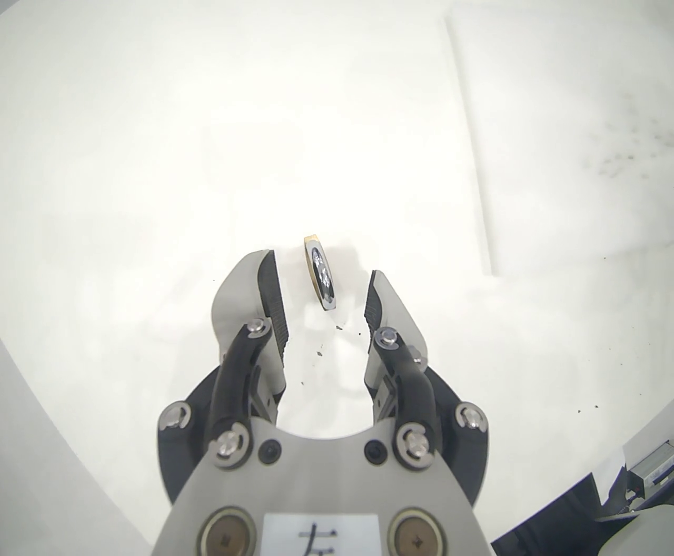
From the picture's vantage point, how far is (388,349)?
83mm

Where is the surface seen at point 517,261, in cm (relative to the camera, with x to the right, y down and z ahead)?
(14.5, -1.2, 18.7)

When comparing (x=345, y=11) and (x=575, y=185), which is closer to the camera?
(x=345, y=11)

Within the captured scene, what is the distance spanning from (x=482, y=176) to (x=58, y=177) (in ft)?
0.981

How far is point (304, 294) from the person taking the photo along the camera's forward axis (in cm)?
17.9

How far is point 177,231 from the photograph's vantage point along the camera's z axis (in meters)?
0.169

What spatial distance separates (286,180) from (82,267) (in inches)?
6.12

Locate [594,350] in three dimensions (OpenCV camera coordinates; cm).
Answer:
(23.1, 6.3, 20.1)

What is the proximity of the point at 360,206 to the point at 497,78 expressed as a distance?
0.139 meters

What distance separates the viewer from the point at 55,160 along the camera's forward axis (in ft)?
0.518

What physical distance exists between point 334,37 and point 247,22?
5.9 centimetres

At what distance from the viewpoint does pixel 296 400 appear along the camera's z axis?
0.616ft

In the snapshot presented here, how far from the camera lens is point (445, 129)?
17.4 centimetres

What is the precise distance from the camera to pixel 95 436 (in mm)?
180

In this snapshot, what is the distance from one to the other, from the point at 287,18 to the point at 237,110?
0.072m

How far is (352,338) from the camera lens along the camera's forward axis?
18.5cm

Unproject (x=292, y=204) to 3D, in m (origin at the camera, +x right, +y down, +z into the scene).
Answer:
(-0.024, -0.050, 0.173)

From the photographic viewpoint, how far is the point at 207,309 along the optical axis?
0.176m

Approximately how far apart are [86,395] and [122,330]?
6.1 centimetres
